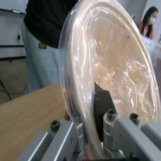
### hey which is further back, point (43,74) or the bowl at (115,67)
Point (43,74)

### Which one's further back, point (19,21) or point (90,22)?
Point (19,21)

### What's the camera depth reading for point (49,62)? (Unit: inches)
~30.7 in

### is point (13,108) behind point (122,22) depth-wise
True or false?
True

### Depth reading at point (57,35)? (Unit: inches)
~28.9 in

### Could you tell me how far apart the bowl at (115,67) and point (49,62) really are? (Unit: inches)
~25.7 in

